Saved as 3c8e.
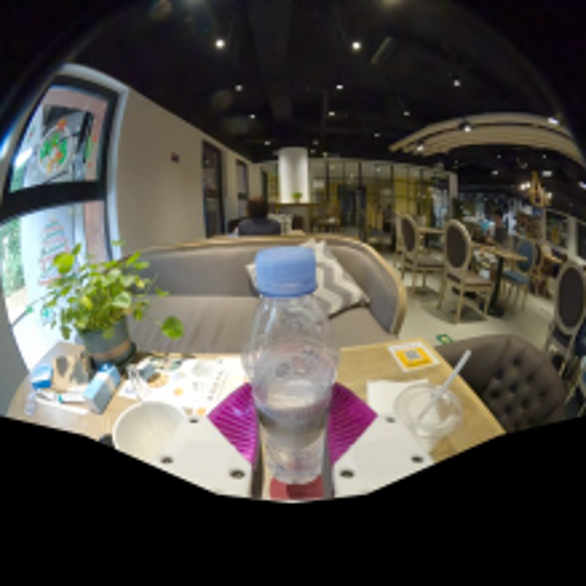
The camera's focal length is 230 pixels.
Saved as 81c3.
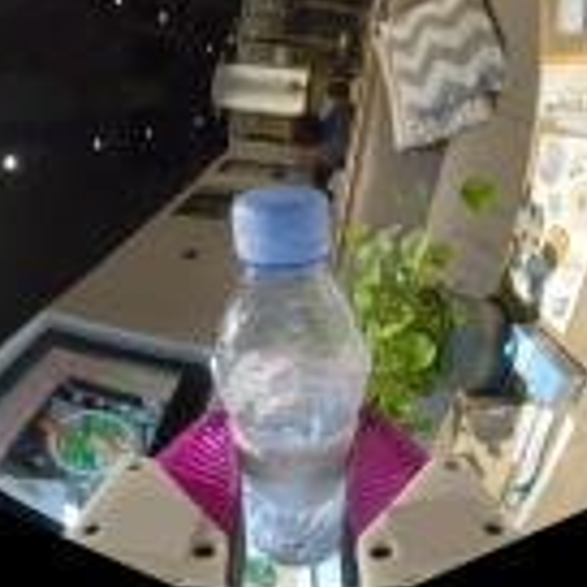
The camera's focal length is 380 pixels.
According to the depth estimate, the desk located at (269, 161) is 6.00m from the camera.
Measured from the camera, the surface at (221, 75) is 4.53m away.
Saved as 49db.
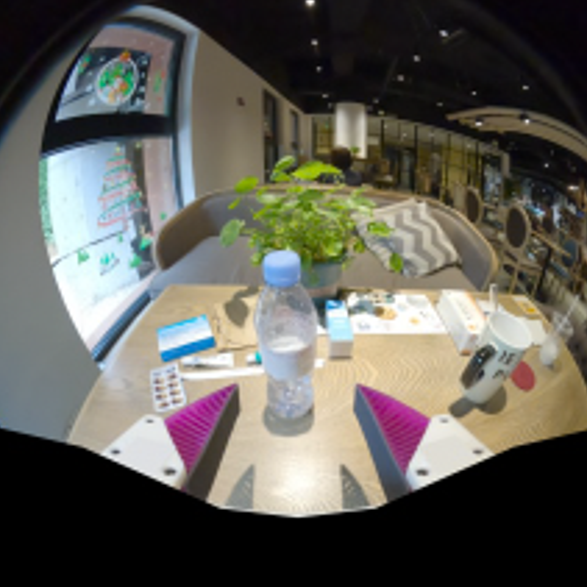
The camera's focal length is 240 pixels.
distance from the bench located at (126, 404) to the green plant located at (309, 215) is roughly 0.44m
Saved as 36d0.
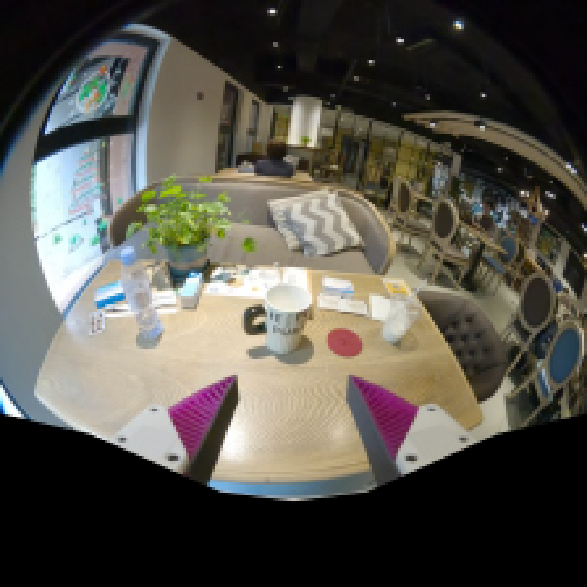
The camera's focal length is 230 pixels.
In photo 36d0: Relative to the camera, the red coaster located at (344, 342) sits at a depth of 0.54m.
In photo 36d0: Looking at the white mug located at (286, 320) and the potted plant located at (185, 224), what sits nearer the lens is the white mug.
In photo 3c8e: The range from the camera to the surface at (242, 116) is 3.13m.
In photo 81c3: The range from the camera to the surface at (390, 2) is 1.01m.
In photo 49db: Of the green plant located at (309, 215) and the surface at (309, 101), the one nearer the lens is the green plant located at (309, 215).
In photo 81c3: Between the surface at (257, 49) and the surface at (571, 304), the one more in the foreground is the surface at (571, 304).
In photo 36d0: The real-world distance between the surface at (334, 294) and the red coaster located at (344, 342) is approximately 0.18m.
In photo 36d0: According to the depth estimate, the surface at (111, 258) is 1.00m from the camera.
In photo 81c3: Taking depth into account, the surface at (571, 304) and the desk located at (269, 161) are 6.13m apart.
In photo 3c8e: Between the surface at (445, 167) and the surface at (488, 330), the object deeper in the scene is the surface at (445, 167).
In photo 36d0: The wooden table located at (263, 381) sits 0.42m from the camera.
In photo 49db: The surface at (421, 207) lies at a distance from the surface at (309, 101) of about 5.23m.
